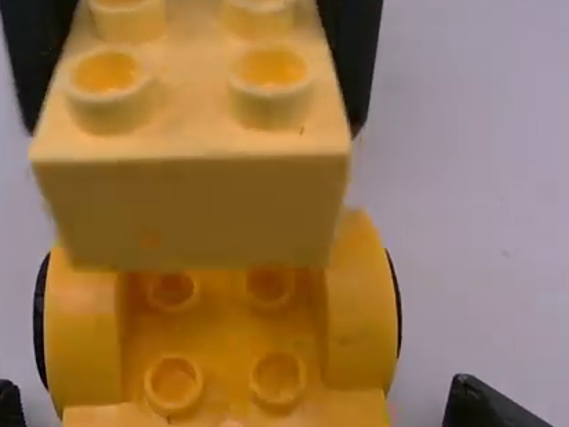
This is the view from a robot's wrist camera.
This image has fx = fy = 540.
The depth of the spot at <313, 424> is 3.1 inches.
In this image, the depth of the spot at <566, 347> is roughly 4.8 inches.
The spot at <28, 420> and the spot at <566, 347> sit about 4.4 inches from each other.
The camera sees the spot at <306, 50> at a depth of 2.6 inches.
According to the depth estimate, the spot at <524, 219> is 5.6 inches from the camera.
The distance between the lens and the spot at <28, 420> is 3.9 inches.
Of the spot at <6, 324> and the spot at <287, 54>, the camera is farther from the spot at <6, 324>.
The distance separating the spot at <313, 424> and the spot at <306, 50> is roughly 2.0 inches.
